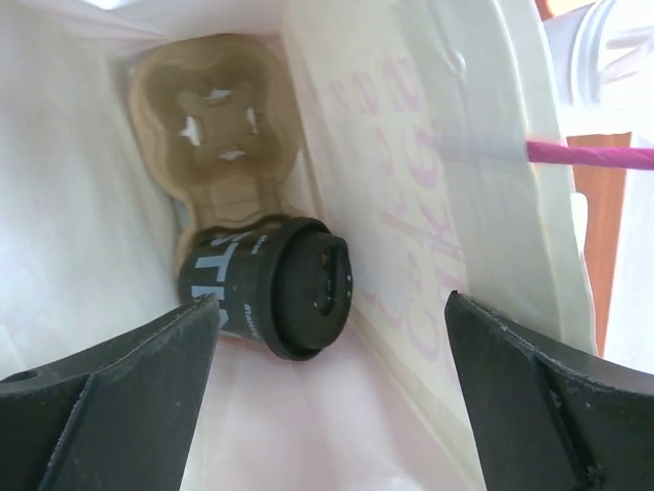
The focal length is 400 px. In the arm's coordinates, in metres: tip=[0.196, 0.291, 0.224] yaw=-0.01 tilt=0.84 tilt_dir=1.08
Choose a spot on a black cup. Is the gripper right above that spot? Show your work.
Black cup: pixel (278, 275)
Where the gripper would land: (270, 267)
Error right in the picture ≈ 0.005 m
Error up in the picture ≈ -0.005 m
Picture right, in the arm's axes = (cos(yaw), sin(yaw)) = (cos(-0.01), sin(-0.01)) = (1.000, -0.010)
Picture up, in the arm's axes = (-sin(yaw), cos(yaw)) = (0.010, 1.000)
Move = error right × picture right + error up × picture up = 0.005 × (1.000, -0.010) + (-0.005) × (0.010, 1.000) = (0.005, -0.005) m
New position = tip + move = (0.196, 0.291) + (0.005, -0.005) = (0.201, 0.286) m
Distance to move = √(0.005² + (-0.005)²) = 0.007 m
Lined up (within 0.02 m)? 0.007 < 0.02, so yes
